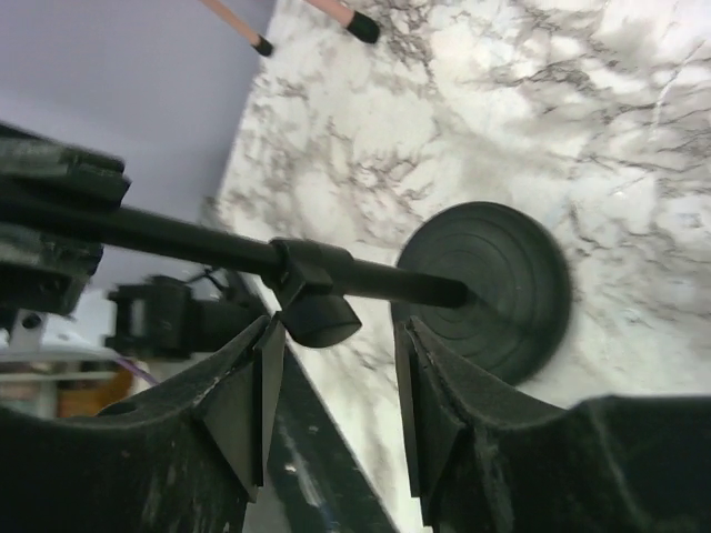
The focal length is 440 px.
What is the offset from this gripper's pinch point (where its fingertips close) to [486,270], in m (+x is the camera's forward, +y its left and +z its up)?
(0.096, -0.077, 0.019)

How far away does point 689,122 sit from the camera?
190mm

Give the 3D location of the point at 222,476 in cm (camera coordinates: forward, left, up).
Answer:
(8.9, 2.8, -4.3)

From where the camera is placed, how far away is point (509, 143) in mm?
263

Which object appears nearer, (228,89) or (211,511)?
(211,511)

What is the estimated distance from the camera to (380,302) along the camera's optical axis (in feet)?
1.131

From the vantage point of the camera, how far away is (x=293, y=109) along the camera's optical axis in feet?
1.648

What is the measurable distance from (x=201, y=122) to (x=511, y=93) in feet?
1.728

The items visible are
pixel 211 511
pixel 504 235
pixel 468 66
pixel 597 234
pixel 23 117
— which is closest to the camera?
pixel 211 511

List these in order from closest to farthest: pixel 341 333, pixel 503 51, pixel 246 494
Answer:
pixel 246 494 < pixel 341 333 < pixel 503 51

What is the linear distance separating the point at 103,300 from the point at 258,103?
32.4 cm

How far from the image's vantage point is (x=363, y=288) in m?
0.177

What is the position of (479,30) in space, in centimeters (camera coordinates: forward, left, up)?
(29.1, -8.1, 16.1)

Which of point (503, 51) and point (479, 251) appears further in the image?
point (503, 51)

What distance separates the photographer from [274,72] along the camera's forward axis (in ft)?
1.829

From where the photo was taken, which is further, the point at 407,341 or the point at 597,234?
the point at 597,234

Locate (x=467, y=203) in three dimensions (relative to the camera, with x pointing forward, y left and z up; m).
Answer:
(0.268, -0.067, 0.041)

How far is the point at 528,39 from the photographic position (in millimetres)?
260

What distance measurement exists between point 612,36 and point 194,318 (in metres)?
0.442

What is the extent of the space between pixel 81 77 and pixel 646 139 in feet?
2.095

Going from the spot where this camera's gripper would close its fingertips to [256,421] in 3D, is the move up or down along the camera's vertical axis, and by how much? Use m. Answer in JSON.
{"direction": "down", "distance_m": 0.022}

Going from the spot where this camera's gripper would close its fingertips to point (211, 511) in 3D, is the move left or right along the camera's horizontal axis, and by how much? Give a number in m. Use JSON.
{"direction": "left", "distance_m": 0.022}

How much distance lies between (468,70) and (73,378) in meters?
2.522

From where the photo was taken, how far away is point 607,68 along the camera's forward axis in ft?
0.723

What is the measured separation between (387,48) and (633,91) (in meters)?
0.222

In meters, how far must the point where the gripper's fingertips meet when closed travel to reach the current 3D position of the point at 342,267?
0.026

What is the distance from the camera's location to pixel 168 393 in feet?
0.272
